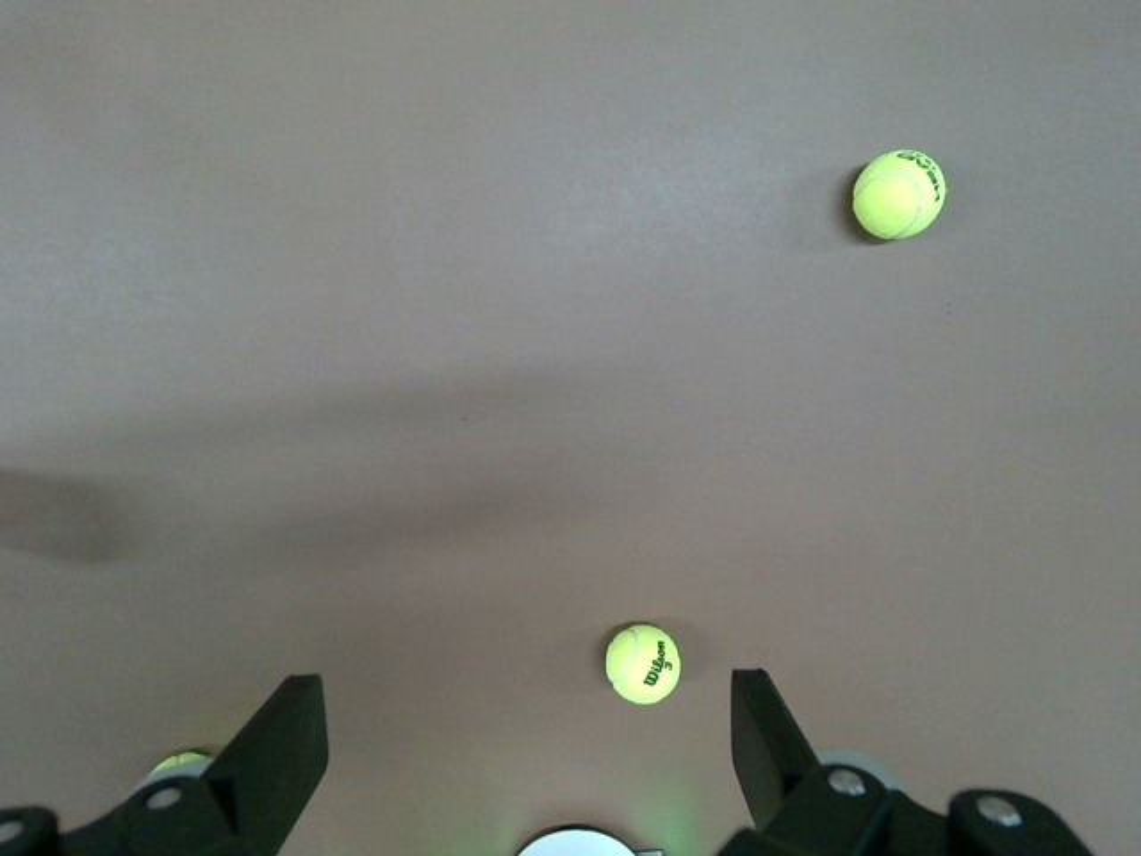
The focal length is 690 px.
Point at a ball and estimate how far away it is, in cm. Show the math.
Position in the image: (901, 188)
Edges: (853, 194), (945, 194)
Apparent size = 945 - 853 = 92 px
Real size ≈ 6.6 cm
Distance from the camera = focal length · real size / apparent size = 690 · 6.6 / 92 = 49.5 cm
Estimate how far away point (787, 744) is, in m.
0.118
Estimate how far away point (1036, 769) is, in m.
0.692
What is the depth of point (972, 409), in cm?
60.9
